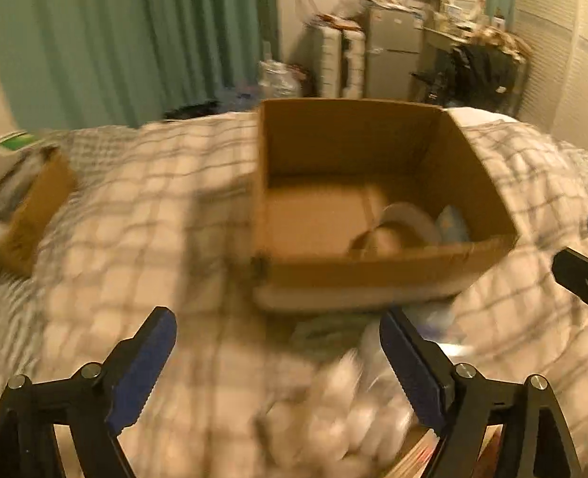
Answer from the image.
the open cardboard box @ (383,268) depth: 18.8 cm
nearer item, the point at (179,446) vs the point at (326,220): the point at (179,446)
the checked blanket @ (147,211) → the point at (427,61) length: 224.0 cm
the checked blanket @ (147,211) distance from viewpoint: 29.7 cm
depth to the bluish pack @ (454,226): 26.3 cm
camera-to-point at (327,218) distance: 32.3 cm
